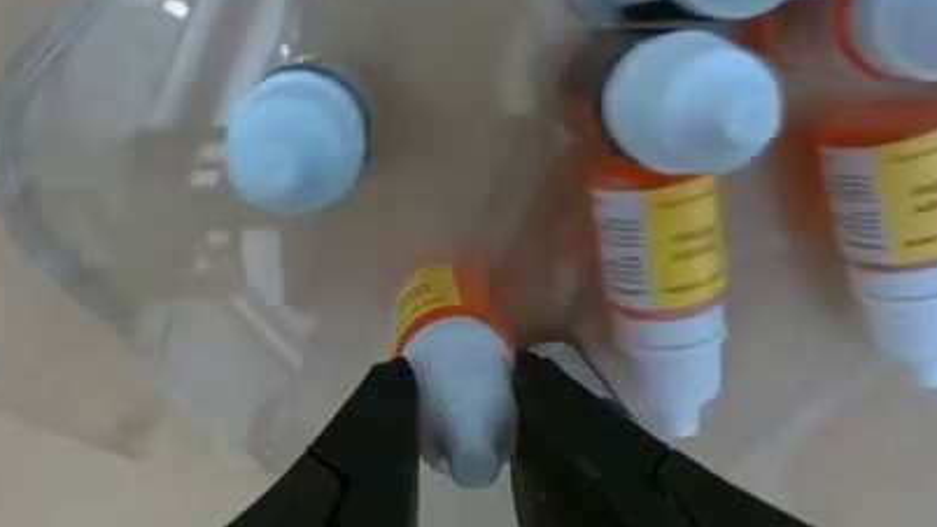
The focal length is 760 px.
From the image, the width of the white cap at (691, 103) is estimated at 2.0 centimetres.
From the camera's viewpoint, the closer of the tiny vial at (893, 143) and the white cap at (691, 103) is the white cap.
